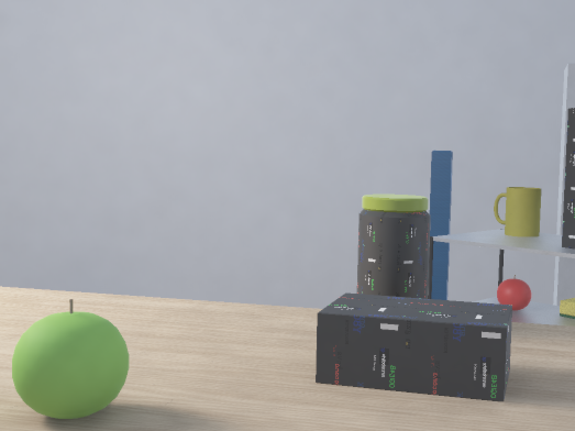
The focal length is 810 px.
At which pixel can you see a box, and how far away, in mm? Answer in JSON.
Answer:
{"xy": [416, 345], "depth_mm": 661}

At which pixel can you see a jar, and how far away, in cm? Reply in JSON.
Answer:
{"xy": [394, 245], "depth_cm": 85.6}

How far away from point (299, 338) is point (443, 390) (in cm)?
22.3

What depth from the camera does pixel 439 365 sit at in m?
0.656

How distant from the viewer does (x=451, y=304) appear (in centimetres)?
72.8

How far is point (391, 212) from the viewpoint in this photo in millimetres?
859

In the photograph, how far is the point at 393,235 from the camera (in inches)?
33.69

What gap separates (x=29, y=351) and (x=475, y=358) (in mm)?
337

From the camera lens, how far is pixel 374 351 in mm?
672

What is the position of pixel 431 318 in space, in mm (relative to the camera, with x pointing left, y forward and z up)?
(-119, 667, -85)

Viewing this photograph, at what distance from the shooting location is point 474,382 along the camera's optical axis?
0.648 m

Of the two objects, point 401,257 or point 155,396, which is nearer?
point 155,396

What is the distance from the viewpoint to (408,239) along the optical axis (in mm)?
857

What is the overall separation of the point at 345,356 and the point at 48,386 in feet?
0.786

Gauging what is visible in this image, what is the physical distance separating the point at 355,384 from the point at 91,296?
488 mm

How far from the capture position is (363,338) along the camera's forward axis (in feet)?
2.212

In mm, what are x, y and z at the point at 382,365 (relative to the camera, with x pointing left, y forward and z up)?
(-78, 671, -124)
